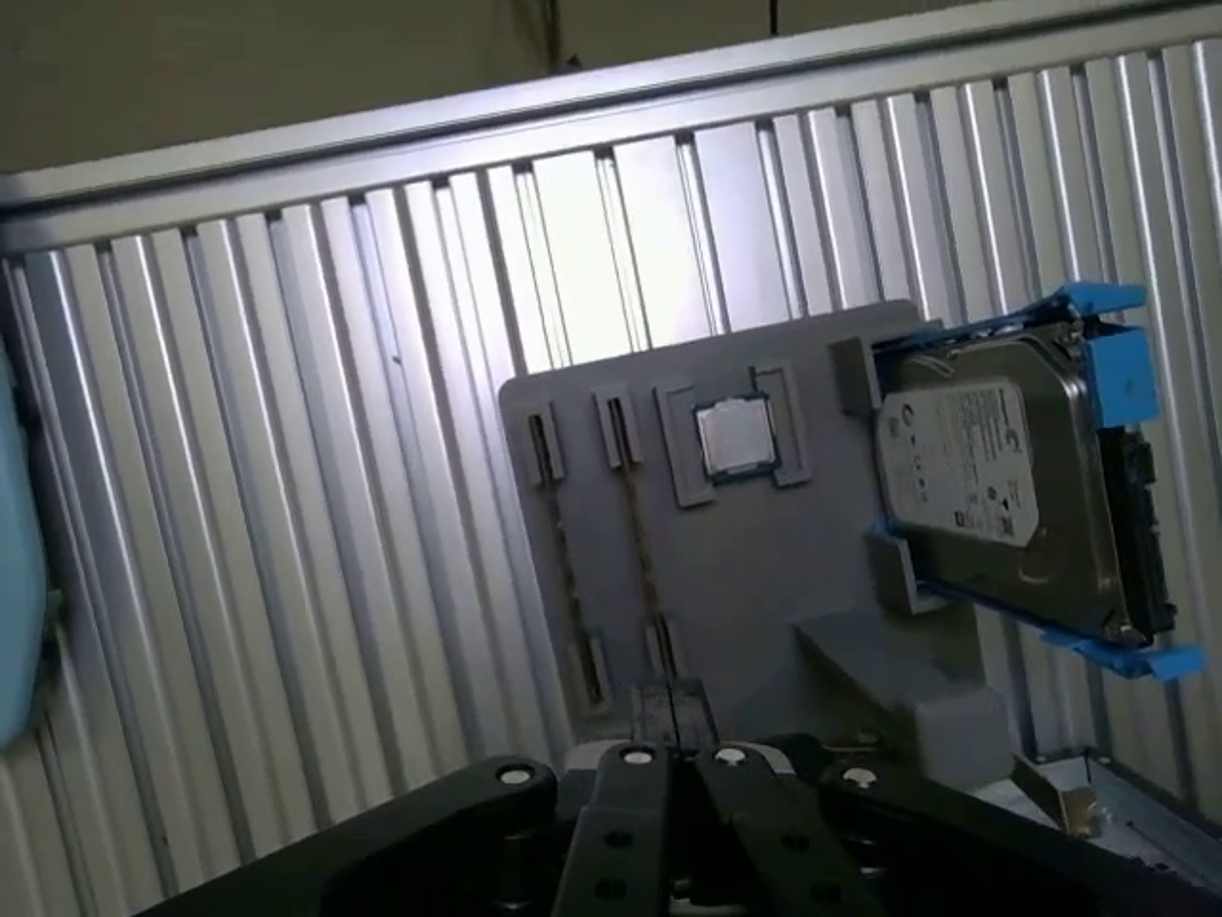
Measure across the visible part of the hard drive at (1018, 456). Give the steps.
Real span ~ 10.4 cm
Endpoints: (1008, 320), (1032, 619)
Apparent span = sqrt((1032 - 1008)**2 + (619 - 320)**2) = 300 px
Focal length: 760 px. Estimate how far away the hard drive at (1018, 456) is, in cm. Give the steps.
Depth = focal length * real span / apparent span = 760 * 10.4 / 300 = 26.3 cm
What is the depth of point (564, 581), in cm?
35.7
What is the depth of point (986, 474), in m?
0.27
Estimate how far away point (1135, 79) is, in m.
0.37
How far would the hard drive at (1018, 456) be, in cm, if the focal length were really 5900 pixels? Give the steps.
Depth = focal length * real span / apparent span = 5900 * 10.4 / 300 = 204.5 cm
